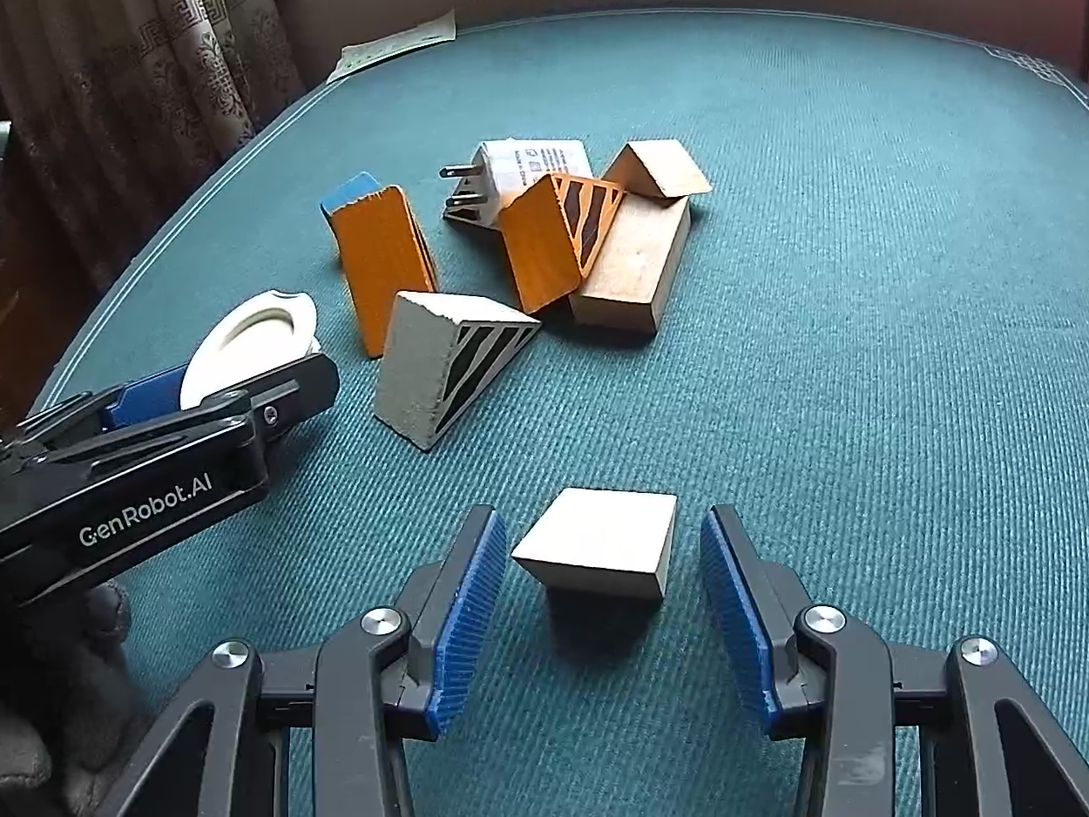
If a flash went off at the camera, which object would its light reach last, the white plug adapter or the pale wooden block @ (600, 540)?
the white plug adapter
If a second camera were placed far out along the first camera's view direction, facing back at it, which object would it see as more distant, the white plug adapter or the pale wooden block @ (600, 540)?
the pale wooden block
